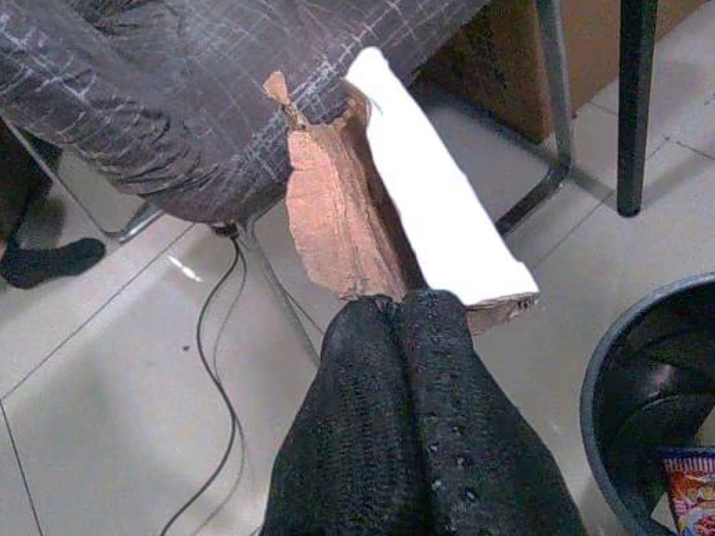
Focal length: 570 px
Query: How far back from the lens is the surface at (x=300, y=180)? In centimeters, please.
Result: Somewhere near 13.8 centimeters.
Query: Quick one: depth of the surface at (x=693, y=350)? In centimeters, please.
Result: Its depth is about 55.0 centimeters.
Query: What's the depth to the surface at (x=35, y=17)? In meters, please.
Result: Close to 0.368 meters.
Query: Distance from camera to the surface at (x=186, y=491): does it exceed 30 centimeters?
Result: Yes.
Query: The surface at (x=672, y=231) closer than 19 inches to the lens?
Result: No.
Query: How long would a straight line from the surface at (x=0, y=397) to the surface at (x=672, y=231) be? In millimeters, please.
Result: Somewhere around 1129 millimeters.
